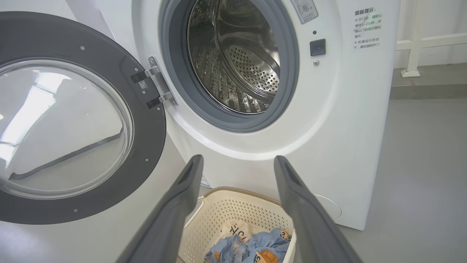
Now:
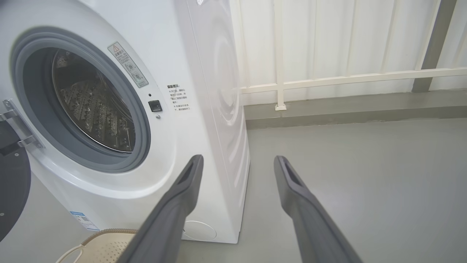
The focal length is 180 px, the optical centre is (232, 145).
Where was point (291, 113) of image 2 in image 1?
[425, 81]
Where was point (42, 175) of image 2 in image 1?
[172, 132]
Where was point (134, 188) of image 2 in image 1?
[256, 150]
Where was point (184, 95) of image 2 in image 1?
[378, 23]
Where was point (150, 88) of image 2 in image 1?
[318, 23]
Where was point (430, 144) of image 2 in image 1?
out of view
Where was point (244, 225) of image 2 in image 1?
[369, 211]
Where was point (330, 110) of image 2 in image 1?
out of view
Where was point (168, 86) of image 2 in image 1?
[356, 12]
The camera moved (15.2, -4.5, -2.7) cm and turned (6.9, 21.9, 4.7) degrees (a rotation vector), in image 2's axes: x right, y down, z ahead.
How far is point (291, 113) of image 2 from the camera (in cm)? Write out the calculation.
Match in image 1: (425, 81)
Lens distortion: too large to triangulate
Estimated depth: about 114.3 cm
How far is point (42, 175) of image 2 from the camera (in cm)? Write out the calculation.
Match in image 1: (172, 132)
Lens distortion: too large to triangulate
Estimated depth: about 51.0 cm
